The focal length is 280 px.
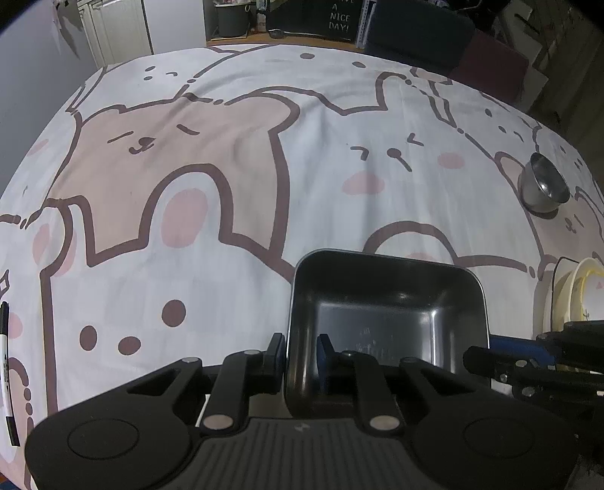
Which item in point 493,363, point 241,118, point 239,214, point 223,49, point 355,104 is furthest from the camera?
point 223,49

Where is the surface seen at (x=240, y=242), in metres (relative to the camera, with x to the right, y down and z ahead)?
(-0.049, -0.027, 0.223)

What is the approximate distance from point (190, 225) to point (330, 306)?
134 millimetres

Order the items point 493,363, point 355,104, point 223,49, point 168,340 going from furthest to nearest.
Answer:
point 223,49
point 355,104
point 168,340
point 493,363

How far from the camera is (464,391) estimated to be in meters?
0.071

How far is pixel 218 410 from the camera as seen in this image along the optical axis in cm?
6.3

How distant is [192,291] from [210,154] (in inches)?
5.79

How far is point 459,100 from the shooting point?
1.212 ft

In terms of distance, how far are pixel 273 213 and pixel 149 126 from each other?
210 millimetres

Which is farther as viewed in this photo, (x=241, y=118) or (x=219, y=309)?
(x=241, y=118)

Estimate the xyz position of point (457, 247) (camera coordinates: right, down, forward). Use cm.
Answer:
(15.1, -2.7, 24.2)

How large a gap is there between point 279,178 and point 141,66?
0.413 metres

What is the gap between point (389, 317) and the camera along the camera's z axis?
0.197 meters

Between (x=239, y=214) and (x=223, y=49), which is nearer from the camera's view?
(x=239, y=214)

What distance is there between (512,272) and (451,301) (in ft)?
0.412

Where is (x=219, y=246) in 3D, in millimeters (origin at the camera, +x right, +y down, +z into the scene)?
(-65, -24, 220)

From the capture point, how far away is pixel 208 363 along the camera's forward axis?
0.184 meters

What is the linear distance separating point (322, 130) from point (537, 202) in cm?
29.0

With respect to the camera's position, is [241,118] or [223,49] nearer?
[241,118]

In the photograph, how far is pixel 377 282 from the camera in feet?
0.613

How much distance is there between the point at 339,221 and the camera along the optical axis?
23.8cm

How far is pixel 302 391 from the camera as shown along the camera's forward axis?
17.3cm

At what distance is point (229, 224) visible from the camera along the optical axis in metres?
0.228
